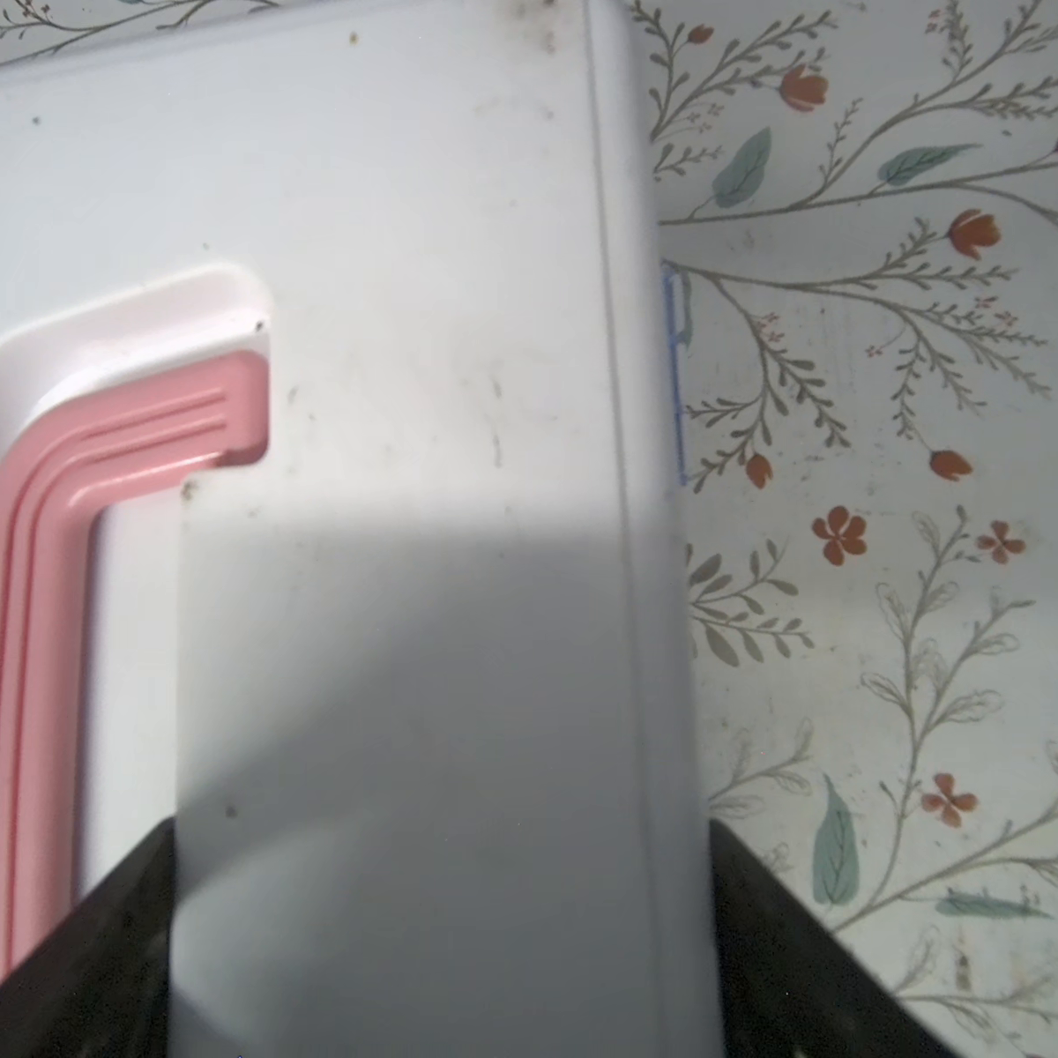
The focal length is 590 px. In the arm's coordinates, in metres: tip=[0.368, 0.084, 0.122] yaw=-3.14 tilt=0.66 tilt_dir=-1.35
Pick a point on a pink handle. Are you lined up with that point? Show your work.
Pink handle: pixel (115, 446)
Spot straight below the gripper: (438, 855)
Gap right in the picture: about -0.052 m
Gap up in the picture: about 0.061 m
Picture right, in the arm's axes = (cos(yaw), sin(yaw)) = (cos(-3.14), sin(-3.14)) = (-1.000, -0.002)
Picture up, in the arm's axes = (-sin(yaw), cos(yaw)) = (0.002, -1.000)
Move = gap right * picture right + gap up * picture up = -0.052 * (-1.000, -0.002) + 0.061 * (0.002, -1.000) = (0.052, -0.061) m
Target = tip + move = (0.368, 0.084) + (0.052, -0.061) = (0.420, 0.023) m
Length of the move = sqrt(0.052^2 + (-0.061)^2) = 0.080 m
Lined up (within 0.02 m)? 0.080 >= 0.02, so no
